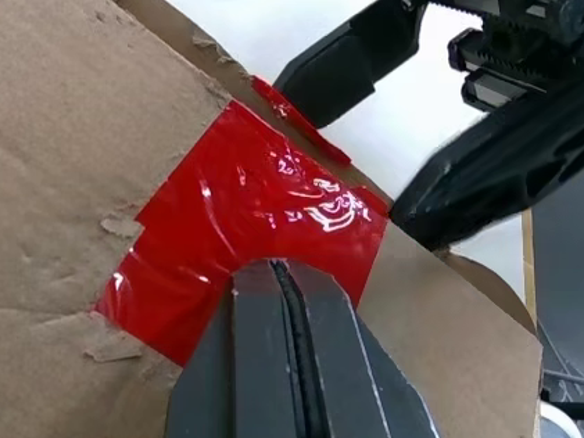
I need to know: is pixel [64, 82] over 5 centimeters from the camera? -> yes
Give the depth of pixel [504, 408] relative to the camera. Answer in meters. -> 0.132 meters
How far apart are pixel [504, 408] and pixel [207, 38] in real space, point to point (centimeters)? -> 11.2 centimeters
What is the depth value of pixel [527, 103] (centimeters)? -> 14.2 centimeters
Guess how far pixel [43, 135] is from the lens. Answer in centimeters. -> 9.9 centimeters
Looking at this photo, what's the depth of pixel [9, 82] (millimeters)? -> 100 millimeters
